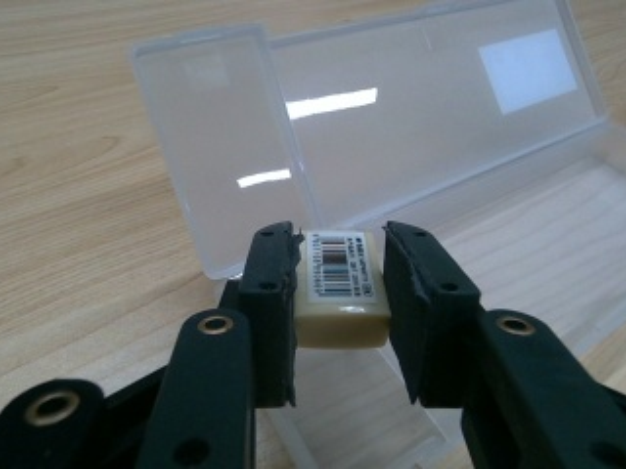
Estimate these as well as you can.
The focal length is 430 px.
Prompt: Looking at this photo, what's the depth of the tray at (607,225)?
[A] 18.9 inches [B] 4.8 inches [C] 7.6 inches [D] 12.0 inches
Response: [C]

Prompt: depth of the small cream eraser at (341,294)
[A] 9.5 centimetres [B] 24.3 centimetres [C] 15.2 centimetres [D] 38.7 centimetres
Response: [A]

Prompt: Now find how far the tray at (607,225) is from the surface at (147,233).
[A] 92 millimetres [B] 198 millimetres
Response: [B]

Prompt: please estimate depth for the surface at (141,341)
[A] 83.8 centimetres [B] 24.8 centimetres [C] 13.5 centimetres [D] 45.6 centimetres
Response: [C]

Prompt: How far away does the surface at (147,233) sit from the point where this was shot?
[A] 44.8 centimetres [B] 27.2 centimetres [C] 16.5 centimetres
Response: [C]

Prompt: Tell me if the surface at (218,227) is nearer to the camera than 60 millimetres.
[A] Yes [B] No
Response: [B]

